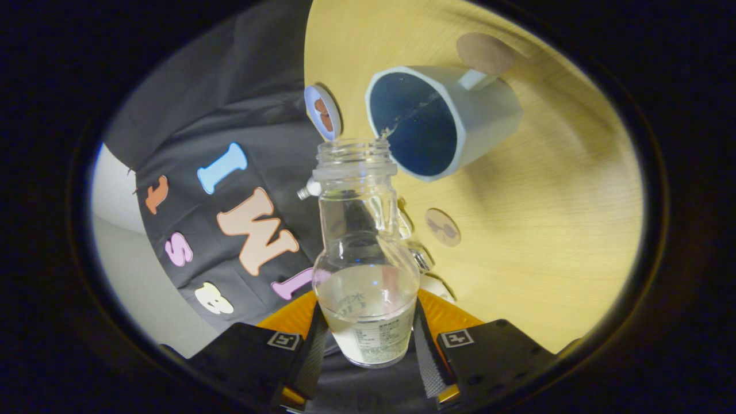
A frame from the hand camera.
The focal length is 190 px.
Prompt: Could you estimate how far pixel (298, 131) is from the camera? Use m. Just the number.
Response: 0.711

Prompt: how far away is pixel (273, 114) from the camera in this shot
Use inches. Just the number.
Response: 26.1

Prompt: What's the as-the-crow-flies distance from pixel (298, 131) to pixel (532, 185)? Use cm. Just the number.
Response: 84.7

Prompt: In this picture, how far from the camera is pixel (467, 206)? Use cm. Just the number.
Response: 27.2

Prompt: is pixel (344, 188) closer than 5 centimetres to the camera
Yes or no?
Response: no

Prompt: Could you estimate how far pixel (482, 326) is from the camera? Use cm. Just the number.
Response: 6.8

